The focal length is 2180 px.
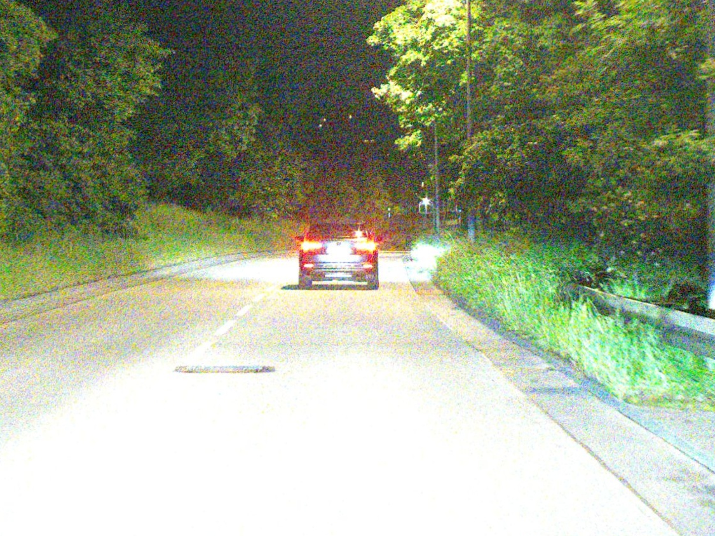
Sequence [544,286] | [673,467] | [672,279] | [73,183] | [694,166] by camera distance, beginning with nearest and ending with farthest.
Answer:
[673,467] < [694,166] < [672,279] < [544,286] < [73,183]

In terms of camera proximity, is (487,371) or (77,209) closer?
(487,371)

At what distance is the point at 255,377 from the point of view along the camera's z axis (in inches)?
784

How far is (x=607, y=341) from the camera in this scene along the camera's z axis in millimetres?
19044

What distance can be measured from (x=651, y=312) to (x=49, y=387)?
18.5 feet

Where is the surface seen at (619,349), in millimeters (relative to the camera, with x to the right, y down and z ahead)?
(2266, 700, 18841)

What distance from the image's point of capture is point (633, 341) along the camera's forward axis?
1867cm

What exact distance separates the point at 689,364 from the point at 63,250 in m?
27.4

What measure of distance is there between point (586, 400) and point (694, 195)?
259 cm

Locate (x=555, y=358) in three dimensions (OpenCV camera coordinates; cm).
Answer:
(205, 93, 2252)

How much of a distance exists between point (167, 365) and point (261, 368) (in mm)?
954

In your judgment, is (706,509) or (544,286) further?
(544,286)

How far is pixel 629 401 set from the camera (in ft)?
56.9

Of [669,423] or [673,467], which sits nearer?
[673,467]

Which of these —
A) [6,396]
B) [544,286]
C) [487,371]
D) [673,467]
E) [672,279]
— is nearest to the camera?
[673,467]

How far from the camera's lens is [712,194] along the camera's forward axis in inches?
730

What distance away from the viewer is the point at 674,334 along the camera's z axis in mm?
17539

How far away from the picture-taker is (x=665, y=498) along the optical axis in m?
11.8

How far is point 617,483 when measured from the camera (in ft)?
40.5

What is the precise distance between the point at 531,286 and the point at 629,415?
12537 mm

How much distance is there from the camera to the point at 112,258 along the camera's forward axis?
4819 centimetres

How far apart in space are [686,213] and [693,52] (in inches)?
203

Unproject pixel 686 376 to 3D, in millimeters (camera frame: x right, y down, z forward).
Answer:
(2537, 836, 16789)
